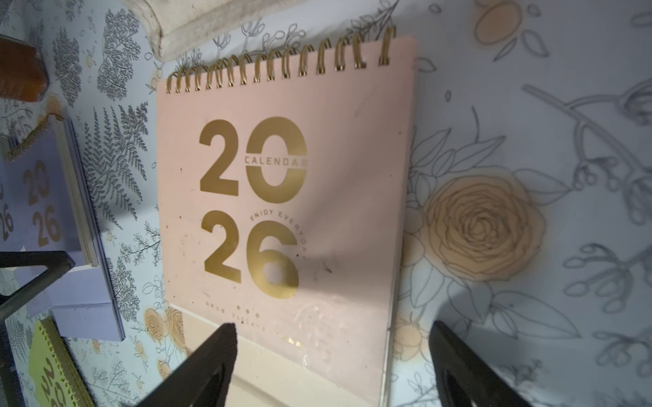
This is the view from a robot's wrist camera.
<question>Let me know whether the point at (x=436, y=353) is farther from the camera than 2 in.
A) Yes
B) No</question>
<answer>A)</answer>
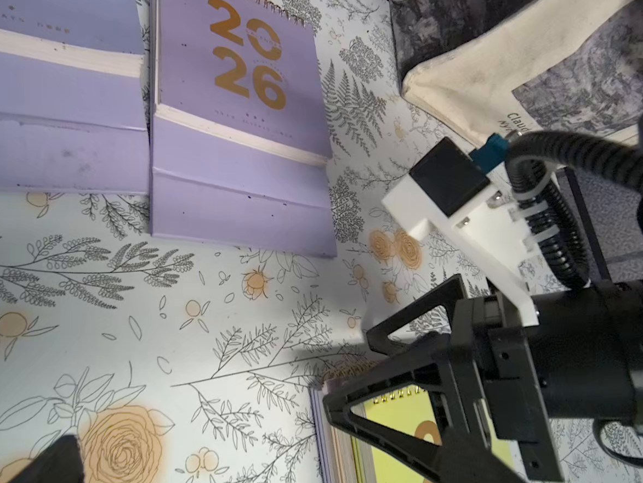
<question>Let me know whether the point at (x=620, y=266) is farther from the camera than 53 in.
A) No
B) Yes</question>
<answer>A)</answer>
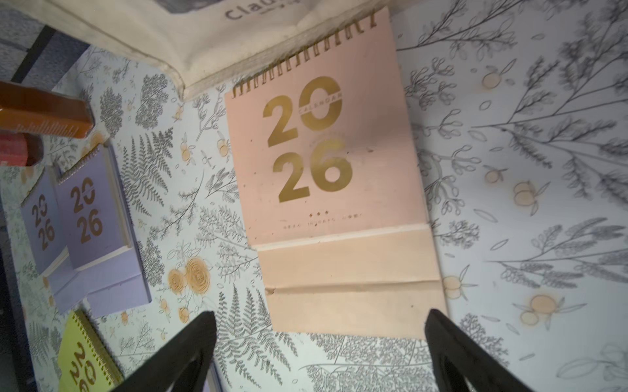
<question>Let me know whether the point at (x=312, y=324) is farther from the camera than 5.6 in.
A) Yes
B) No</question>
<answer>A)</answer>
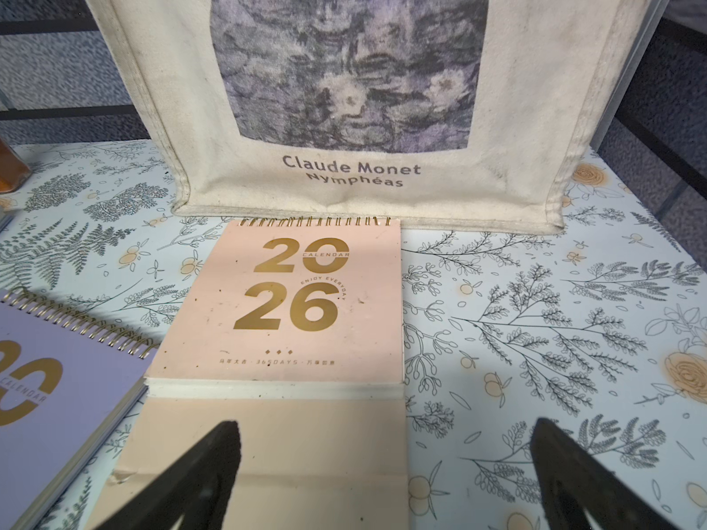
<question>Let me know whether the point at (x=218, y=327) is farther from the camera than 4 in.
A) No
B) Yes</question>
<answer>B)</answer>
